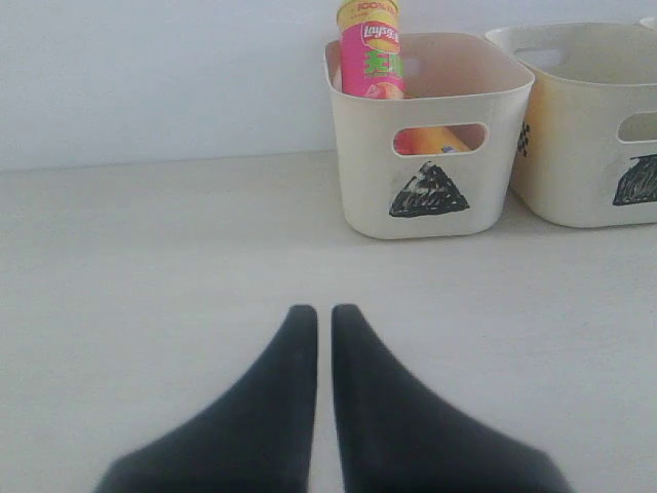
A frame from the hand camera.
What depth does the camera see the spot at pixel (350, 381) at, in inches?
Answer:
Approximately 3.3 in.
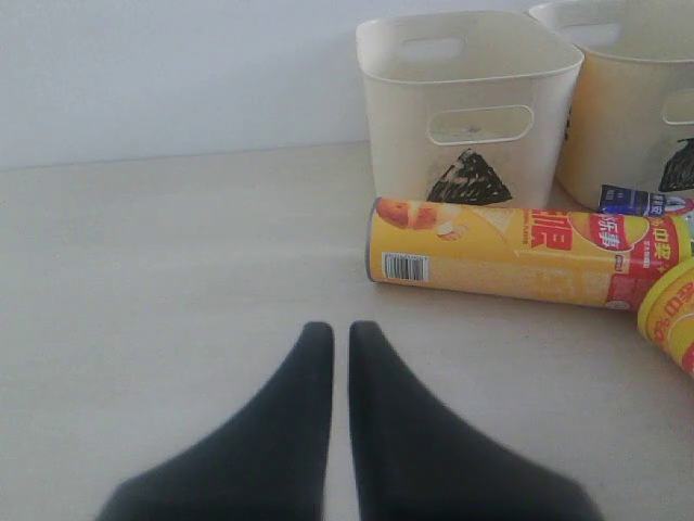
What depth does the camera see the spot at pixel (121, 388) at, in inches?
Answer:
Approximately 14.7 in.
